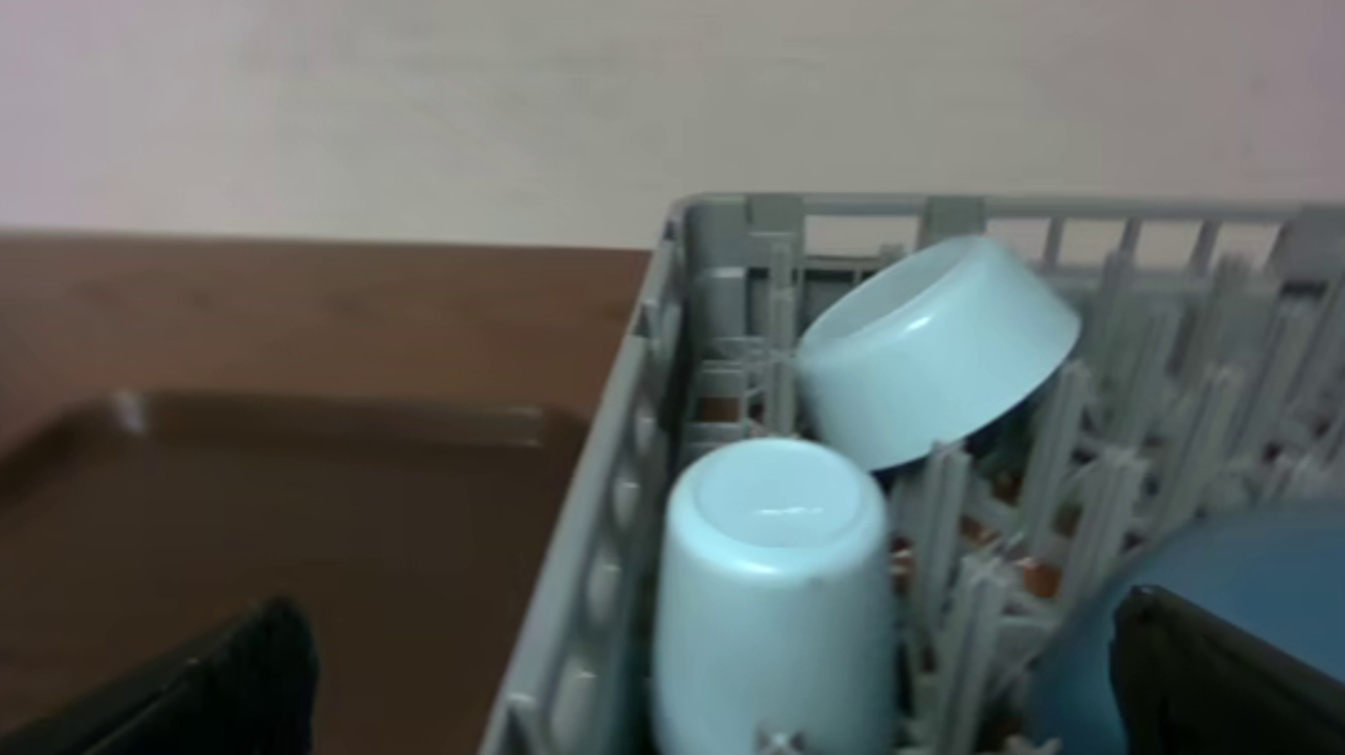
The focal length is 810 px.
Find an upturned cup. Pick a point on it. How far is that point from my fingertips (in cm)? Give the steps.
Where the fingertips would meet: at (693, 661), depth ~ 9.5 cm
Upturned cup: at (776, 606), depth ~ 19.4 cm
Forward = object depth - fingertip depth = 19.4 - 9.5 = 9.9 cm
Right of the fingertips ~ 2.0 cm
Down from the fingertips ~ 2.3 cm
Distance = sqrt(forward**2 + right**2 + down**2) = sqrt(9.9**2 + 2.0**2 + 2.3**2) = 10.4 cm
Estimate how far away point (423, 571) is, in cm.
33.4
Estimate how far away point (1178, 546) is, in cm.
21.2
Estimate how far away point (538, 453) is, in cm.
40.1
